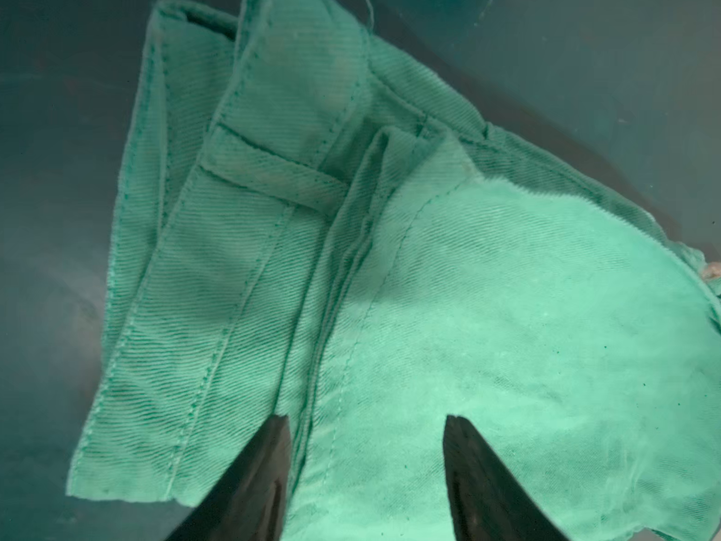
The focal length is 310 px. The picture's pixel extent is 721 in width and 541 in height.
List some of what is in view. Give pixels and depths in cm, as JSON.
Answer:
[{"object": "pants", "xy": [504, 304], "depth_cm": 14.8}]

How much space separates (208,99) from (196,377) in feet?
0.320

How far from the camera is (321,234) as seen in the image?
0.126 meters

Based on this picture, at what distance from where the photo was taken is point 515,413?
0.176 meters

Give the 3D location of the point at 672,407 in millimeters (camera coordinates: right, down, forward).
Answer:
(237, 97, 228)

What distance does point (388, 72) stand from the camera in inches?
4.45

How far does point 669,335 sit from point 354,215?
225 mm

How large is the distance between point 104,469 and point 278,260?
0.106 meters

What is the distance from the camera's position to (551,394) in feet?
0.594

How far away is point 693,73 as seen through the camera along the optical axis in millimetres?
160

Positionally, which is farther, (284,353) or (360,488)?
(360,488)

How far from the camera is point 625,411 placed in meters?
0.214

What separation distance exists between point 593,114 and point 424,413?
0.164 m

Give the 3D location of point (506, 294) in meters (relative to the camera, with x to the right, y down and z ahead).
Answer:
(0.070, 0.011, 0.146)

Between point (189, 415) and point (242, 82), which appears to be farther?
point (189, 415)

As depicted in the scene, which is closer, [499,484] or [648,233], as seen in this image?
[499,484]

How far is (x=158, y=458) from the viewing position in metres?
0.133

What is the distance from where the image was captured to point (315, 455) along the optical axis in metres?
0.147
